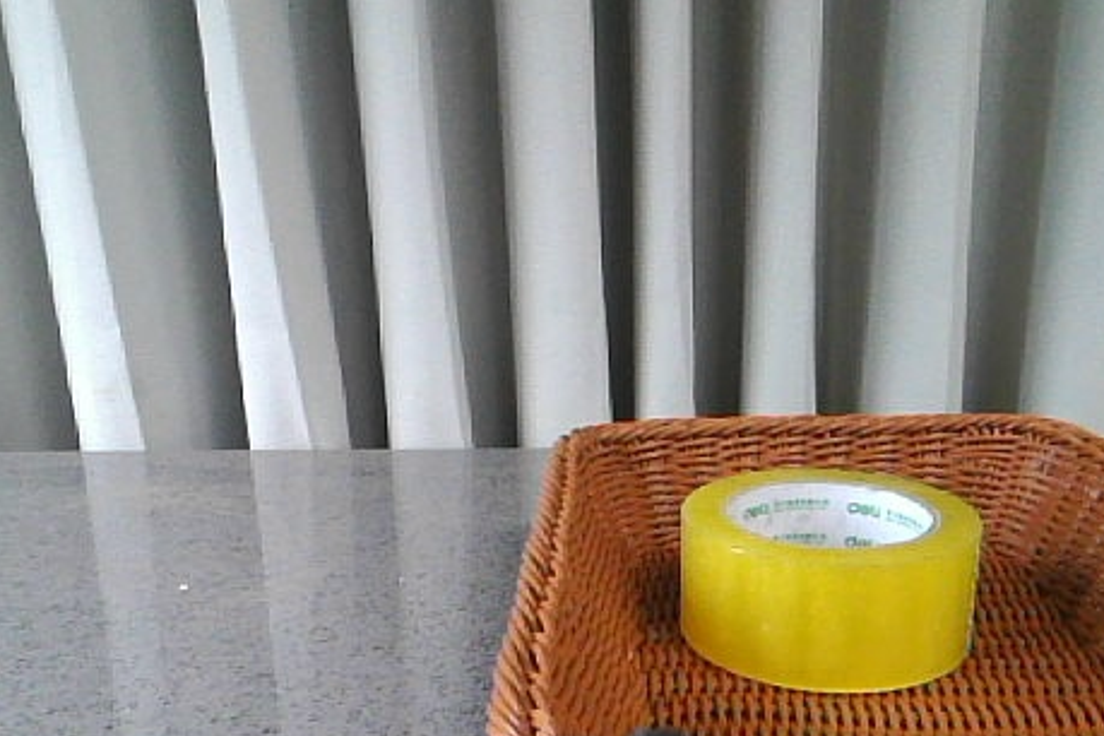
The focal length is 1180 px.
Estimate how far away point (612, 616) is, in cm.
43.3
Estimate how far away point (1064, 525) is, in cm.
50.2
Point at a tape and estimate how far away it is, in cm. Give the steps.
Position in the image: (831, 578)
Edge pixels: (680, 571), (976, 588)
Span in pixels = √((976 − 680)² + (588 − 571)²) = 296 px
Physical span ≈ 10.8 cm
Distance from the camera = focal length × physical span / span in pixels = 1180 × 10.8 / 296 = 43.1 cm
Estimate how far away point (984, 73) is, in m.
0.715
